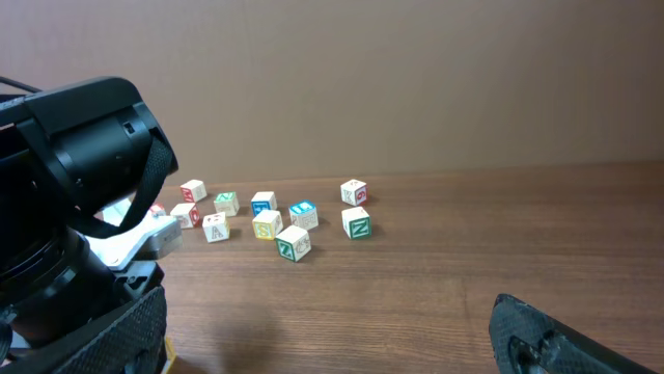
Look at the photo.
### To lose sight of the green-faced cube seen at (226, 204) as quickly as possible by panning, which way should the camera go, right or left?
right

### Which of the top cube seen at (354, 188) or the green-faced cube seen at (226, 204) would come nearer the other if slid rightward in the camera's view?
the green-faced cube

